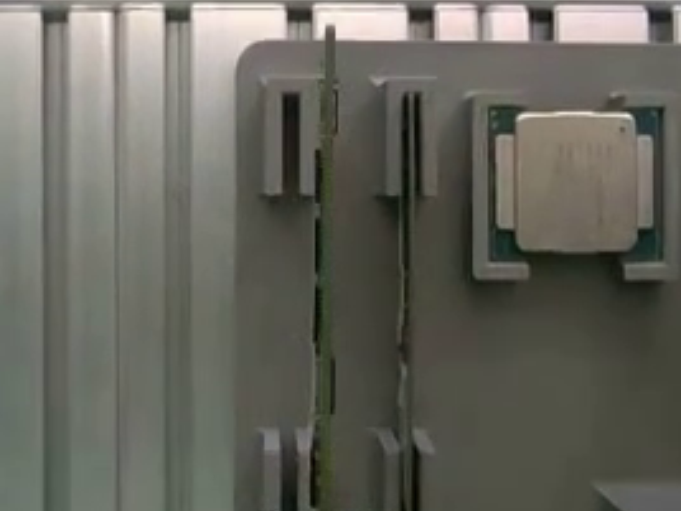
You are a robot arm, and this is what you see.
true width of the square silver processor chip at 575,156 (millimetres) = 38
